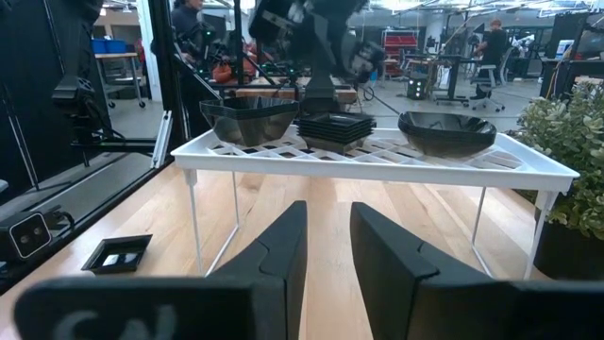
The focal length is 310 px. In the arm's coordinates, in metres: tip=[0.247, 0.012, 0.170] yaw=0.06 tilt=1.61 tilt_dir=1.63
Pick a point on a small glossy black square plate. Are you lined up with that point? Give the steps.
Small glossy black square plate: at (116, 256)
Spot straight below the gripper: below the image
Error right in the image ≈ -0.235 m
Error up in the image ≈ 0.221 m
Image right, in the arm's axes = (cos(yaw), sin(yaw)) = (cos(0.06), sin(0.06)) = (0.998, 0.060)
Image up, in the arm's axes = (-sin(yaw), cos(yaw)) = (-0.060, 0.998)
Move = error right × image right + error up × image up = -0.235 × (0.998, 0.060) + 0.221 × (-0.060, 0.998) = (-0.248, 0.206) m
Target = tip + move = (0.247, 0.012) + (-0.248, 0.206) = (-0.001, 0.218) m
Distance to move = √((-0.248)² + 0.206²) = 0.322 m
Lined up (within 0.02 m)? 0.322 ≥ 0.02, so no
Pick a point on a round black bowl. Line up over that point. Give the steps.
Round black bowl: at (447, 135)
Spot straight below the gripper: below the image
Error right in the image ≈ 0.125 m
Error up in the image ≈ 0.182 m
Image right, in the arm's axes = (cos(yaw), sin(yaw)) = (cos(0.06), sin(0.06)) = (0.998, 0.060)
Image up, in the arm's axes = (-sin(yaw), cos(yaw)) = (-0.060, 0.998)
Move = error right × image right + error up × image up = 0.125 × (0.998, 0.060) + 0.182 × (-0.060, 0.998) = (0.114, 0.189) m
Target = tip + move = (0.247, 0.012) + (0.114, 0.189) = (0.361, 0.201) m
Distance to move = √(0.114² + 0.189²) = 0.221 m
Lined up before moving (within 0.02 m)? 0.221 ≥ 0.02, so no
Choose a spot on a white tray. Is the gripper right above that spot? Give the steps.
White tray: at (508, 165)
Spot straight below the gripper: below the image
Error right in the image ≈ 0.181 m
Error up in the image ≈ 0.170 m
Image right, in the arm's axes = (cos(yaw), sin(yaw)) = (cos(0.06), sin(0.06)) = (0.998, 0.060)
Image up, in the arm's axes = (-sin(yaw), cos(yaw)) = (-0.060, 0.998)
Move = error right × image right + error up × image up = 0.181 × (0.998, 0.060) + 0.170 × (-0.060, 0.998) = (0.170, 0.181) m
Target = tip + move = (0.247, 0.012) + (0.170, 0.181) = (0.417, 0.193) m
Distance to move = √(0.170² + 0.181²) = 0.248 m
Lined up (within 0.02 m)? 0.248 ≥ 0.02, so no
